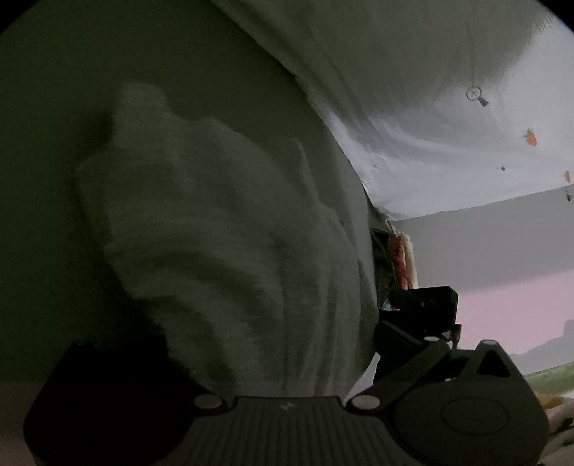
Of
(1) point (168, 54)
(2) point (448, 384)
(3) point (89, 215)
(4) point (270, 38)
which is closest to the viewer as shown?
(2) point (448, 384)

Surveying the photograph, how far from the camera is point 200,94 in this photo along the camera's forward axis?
0.563 feet

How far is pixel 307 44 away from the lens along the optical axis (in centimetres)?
25.0

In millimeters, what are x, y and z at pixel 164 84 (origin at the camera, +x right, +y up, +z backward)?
(-83, 116, -140)

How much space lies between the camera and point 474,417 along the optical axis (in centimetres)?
4.3

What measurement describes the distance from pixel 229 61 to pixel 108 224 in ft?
0.70

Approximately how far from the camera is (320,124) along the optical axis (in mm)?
410

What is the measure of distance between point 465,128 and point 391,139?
17.0cm

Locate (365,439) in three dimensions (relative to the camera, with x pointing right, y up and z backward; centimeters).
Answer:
(1.7, -3.9, -4.5)

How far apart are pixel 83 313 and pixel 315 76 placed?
0.38m

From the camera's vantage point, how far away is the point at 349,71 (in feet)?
0.97

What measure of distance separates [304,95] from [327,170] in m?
0.13

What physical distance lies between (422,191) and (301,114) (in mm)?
553

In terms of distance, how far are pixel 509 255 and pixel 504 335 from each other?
0.31 meters

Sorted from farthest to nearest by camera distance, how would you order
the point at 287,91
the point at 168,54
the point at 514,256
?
the point at 514,256
the point at 287,91
the point at 168,54

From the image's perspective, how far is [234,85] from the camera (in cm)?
21.2

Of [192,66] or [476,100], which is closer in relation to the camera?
[192,66]

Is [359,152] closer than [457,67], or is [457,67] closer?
[457,67]

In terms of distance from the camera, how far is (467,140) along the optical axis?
0.45m

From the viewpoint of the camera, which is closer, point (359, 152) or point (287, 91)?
point (287, 91)

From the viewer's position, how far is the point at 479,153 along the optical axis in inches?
19.46

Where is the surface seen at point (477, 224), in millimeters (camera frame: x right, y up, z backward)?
(717, 111, -818)

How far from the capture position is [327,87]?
33.6cm
